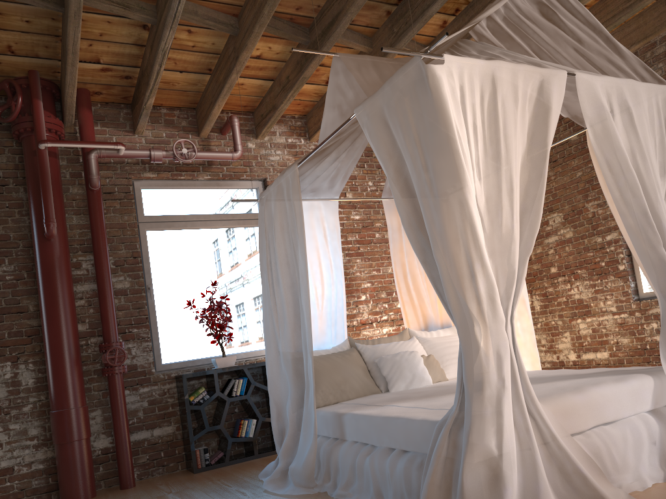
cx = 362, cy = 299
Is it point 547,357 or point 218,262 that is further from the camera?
point 547,357

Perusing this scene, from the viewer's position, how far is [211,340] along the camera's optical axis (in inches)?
215

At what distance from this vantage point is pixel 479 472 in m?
2.32

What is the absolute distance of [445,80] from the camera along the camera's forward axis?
247cm

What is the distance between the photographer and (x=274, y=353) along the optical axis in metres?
4.23

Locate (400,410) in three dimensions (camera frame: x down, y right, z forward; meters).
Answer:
(0.63, 0.22, 3.23)

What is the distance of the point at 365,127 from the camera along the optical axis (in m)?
2.96

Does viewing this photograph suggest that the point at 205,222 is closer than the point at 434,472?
No

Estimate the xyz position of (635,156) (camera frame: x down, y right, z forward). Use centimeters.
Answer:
(-77, 147, 309)

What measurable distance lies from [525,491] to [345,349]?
235 centimetres

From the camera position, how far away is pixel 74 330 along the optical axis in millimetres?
4592

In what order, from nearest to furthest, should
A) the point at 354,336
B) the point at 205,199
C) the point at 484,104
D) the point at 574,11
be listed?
the point at 484,104
the point at 574,11
the point at 205,199
the point at 354,336

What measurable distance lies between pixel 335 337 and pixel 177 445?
1821 millimetres

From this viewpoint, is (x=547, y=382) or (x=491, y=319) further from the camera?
(x=547, y=382)

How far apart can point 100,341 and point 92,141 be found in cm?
166

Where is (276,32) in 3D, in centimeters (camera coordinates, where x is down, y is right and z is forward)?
(-205, -66, 440)

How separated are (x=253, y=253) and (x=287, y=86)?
1645 mm

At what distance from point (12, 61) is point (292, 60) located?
2148mm

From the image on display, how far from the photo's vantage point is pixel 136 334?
5064mm

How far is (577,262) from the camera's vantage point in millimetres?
6173

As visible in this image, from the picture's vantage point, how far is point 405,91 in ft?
8.58

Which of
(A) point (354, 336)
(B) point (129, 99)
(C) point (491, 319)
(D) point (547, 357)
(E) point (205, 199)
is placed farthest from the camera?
(D) point (547, 357)

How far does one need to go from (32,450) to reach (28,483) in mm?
255
